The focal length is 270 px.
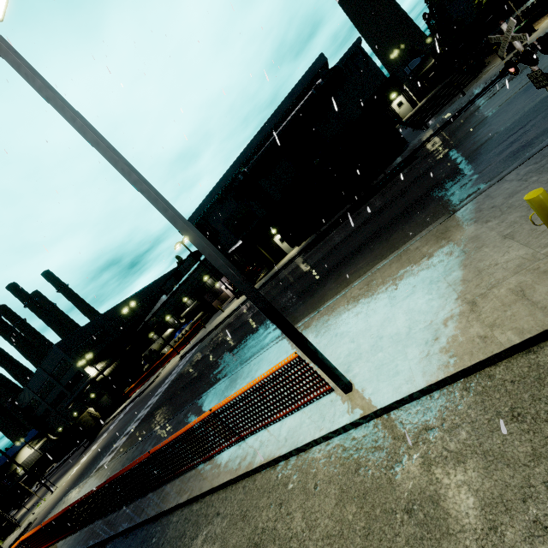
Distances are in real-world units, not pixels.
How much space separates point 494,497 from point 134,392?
177 ft

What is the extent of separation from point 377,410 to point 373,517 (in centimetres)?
136

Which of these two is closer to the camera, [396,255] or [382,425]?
[382,425]

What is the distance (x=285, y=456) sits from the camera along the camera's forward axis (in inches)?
206

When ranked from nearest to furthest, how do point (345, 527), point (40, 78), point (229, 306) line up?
point (345, 527) → point (40, 78) → point (229, 306)

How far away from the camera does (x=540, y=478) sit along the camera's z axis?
250 centimetres

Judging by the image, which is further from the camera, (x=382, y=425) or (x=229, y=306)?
(x=229, y=306)

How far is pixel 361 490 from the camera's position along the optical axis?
12.1ft

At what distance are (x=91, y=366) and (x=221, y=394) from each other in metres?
48.2

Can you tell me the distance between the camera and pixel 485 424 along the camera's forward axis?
3170 mm

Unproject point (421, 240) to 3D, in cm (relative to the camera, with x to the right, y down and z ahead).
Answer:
(420, -96, 779)

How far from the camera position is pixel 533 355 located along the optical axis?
3352 mm

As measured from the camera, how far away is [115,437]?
84.6ft

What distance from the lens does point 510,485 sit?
261 centimetres

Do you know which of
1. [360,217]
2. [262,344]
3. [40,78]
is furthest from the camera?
[360,217]

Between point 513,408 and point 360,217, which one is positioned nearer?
point 513,408

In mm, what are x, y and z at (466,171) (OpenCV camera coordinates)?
(7016, -3734, 10000)

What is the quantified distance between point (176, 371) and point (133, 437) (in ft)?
31.1

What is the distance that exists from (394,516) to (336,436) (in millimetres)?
1625

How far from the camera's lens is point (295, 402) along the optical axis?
5918 millimetres

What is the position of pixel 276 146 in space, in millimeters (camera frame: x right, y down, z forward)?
(280, -11892, 25625)

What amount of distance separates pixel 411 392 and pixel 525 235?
3.49m

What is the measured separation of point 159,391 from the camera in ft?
86.9
